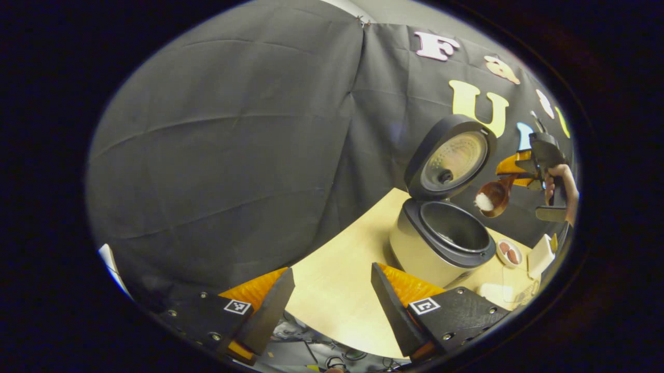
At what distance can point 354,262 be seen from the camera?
15.02 inches

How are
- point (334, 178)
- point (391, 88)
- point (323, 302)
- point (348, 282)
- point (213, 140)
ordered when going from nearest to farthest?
point (323, 302) → point (348, 282) → point (213, 140) → point (391, 88) → point (334, 178)

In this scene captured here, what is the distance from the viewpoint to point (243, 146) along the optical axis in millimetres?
546

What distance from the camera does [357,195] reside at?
102.3cm

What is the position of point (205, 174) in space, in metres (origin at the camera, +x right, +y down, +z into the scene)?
(-0.465, -0.067, 0.471)

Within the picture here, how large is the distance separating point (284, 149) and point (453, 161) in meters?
0.632

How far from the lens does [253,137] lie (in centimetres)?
56.3

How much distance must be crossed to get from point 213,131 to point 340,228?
1.045m

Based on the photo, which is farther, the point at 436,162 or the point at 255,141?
the point at 255,141

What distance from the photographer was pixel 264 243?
772 millimetres

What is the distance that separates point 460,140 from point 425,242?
0.260 meters

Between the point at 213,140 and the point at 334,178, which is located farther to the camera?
the point at 334,178

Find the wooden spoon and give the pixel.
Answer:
(492, 197)

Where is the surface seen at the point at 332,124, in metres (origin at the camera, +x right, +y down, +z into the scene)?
(0.001, -0.391, 0.804)

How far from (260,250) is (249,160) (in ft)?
1.762

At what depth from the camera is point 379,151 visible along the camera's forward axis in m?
0.871

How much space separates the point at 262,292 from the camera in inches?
3.50

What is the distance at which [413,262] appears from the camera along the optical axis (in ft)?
0.973

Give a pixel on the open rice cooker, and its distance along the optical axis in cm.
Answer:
[441,243], 25.0 cm
